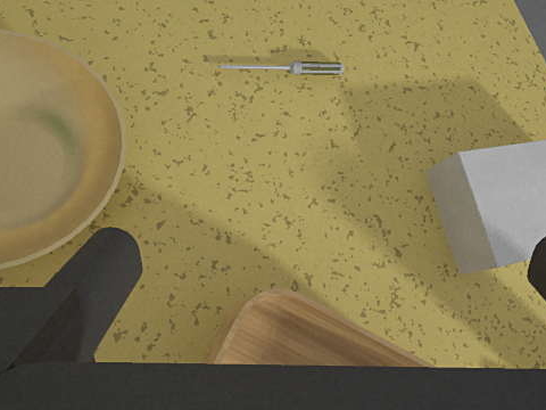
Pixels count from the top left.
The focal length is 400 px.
Which is the more faraway one, the screwdriver near (298, 67) or the spot at (448, 48)? Answer in JSON.
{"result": "spot at (448, 48)"}
Which is the more faraway one, the spot at (455, 227) or the bowl near (13, 148)? Answer in JSON.
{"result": "spot at (455, 227)"}
Which is the more faraway one, the spot at (524, 99) or the box near (522, 199)? Answer in JSON.
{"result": "spot at (524, 99)"}
Which is the more faraway one, the spot at (448, 214) or the spot at (162, 310)? Answer in JSON.
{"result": "spot at (448, 214)"}
Estimate depth: the spot at (159, 273). Report lengths in centimeters. Roughly is fine. Answer in JSON.
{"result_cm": 29}
please estimate depth for the spot at (233, 182)
Report lengths in centimeters. Roughly is fine. Answer in JSON.
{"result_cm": 32}
